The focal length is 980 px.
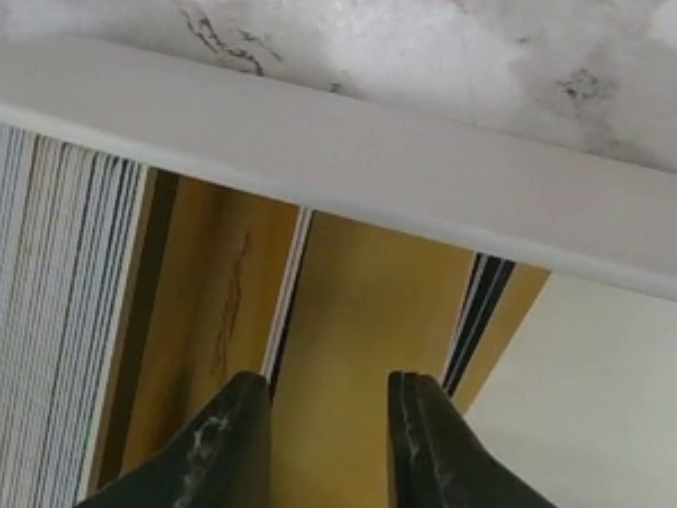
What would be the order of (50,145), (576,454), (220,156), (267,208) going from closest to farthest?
(220,156), (50,145), (267,208), (576,454)

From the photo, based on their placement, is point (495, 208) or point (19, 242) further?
point (19, 242)

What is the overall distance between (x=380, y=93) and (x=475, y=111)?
2.0cm

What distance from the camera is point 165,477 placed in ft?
0.33

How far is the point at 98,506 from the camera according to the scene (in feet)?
0.31

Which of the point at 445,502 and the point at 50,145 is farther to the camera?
the point at 50,145

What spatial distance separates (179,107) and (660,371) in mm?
114

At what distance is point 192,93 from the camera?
0.548ft

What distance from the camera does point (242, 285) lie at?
0.603ft

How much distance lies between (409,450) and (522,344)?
98 mm

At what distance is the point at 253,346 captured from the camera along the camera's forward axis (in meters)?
0.19

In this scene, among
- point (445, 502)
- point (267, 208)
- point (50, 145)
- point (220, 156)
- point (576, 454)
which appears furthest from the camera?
point (576, 454)

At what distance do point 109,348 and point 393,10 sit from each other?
3.39 inches

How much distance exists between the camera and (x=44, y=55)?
6.96 inches

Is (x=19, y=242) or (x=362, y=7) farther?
(x=362, y=7)

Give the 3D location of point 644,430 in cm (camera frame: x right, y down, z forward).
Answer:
(6.6, 3.8, 20.6)

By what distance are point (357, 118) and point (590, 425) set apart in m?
0.09

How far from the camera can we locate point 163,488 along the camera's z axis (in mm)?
97

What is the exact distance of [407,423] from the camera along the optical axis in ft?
0.39

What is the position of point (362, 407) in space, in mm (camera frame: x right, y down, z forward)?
(5, 29, 183)

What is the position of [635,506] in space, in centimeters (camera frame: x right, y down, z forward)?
(6.5, 5.6, 21.1)

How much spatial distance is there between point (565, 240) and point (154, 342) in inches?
3.01

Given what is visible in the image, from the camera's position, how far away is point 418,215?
0.12 meters
